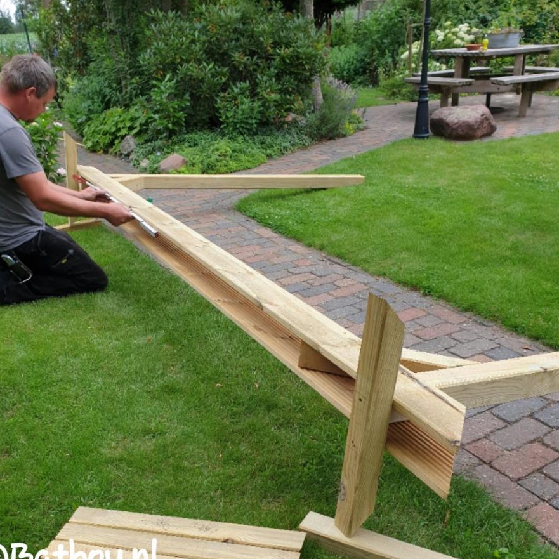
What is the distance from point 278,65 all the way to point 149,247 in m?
6.43

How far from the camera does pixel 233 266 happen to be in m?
3.19

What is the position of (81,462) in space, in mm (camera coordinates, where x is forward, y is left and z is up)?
(2915, 915, -847)

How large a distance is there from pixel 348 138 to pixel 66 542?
8828mm

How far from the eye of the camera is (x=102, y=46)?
1113 centimetres

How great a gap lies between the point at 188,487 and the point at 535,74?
11242 millimetres

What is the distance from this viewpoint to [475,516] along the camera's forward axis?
2.55 m

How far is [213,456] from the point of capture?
2959 millimetres

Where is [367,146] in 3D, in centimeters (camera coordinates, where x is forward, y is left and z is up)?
(958, -135, 204)

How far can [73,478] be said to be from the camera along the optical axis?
2.82 m

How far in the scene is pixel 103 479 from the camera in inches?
111

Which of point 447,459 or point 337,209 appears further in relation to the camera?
point 337,209

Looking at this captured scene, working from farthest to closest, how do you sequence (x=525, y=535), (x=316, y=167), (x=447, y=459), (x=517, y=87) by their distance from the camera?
1. (x=517, y=87)
2. (x=316, y=167)
3. (x=525, y=535)
4. (x=447, y=459)

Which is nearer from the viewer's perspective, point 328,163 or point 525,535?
point 525,535

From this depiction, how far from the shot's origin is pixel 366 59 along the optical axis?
16.6 metres

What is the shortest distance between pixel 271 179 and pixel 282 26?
4515mm

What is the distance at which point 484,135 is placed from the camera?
9.59m

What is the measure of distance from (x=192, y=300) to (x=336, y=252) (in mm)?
1480

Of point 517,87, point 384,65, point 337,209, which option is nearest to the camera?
point 337,209

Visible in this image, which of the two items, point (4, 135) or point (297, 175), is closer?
point (4, 135)

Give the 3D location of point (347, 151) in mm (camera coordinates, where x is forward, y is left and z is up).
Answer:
(9331, -1012, 1902)

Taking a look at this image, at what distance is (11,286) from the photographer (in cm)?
452

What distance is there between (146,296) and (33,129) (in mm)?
2964
